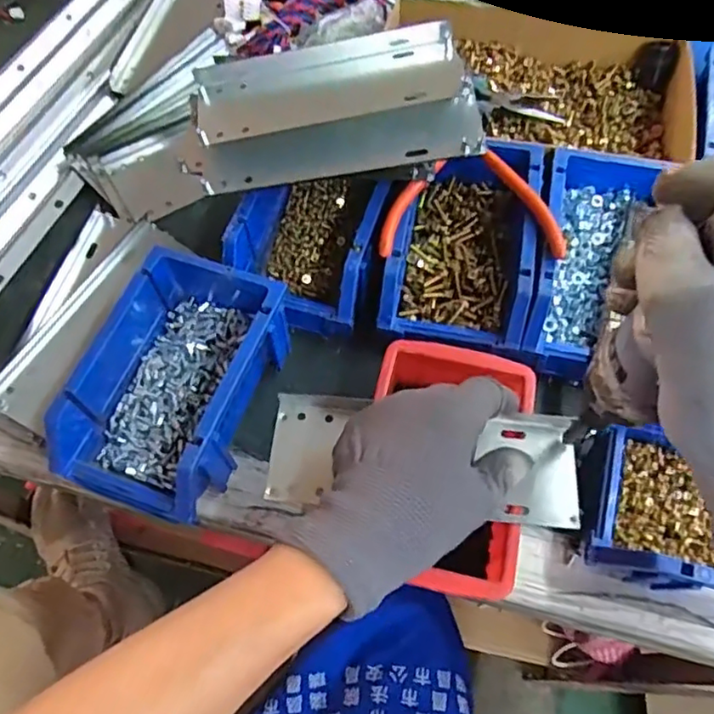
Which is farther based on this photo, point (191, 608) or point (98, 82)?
point (98, 82)

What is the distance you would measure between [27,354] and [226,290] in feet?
0.473

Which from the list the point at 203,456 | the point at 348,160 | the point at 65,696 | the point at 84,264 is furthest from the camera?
the point at 84,264

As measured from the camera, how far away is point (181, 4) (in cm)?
61.8

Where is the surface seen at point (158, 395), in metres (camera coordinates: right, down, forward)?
(-0.136, 0.027, 0.412)

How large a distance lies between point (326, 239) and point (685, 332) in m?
0.329

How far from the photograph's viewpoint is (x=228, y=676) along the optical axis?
10.11 inches

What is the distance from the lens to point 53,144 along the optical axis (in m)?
0.527

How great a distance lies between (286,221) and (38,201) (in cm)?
21.5

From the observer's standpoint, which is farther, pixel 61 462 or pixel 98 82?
pixel 98 82

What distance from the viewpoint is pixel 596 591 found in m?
0.373

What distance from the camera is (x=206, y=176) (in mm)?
406

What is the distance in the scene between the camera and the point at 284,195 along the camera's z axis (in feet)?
1.588

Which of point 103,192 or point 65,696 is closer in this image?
point 65,696

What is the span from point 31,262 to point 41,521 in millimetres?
400

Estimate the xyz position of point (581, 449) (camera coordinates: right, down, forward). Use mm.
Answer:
(156, 64, 417)

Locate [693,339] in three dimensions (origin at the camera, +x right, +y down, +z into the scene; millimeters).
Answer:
(101, -5, 181)

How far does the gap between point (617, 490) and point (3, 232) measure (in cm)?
49.8

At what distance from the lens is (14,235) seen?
492mm

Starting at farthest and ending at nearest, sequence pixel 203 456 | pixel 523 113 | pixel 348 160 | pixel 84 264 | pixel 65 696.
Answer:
pixel 523 113 > pixel 84 264 > pixel 348 160 > pixel 203 456 > pixel 65 696

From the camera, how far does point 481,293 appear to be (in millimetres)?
438

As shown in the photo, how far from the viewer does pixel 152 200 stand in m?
0.519

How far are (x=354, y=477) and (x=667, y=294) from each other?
16.9 centimetres
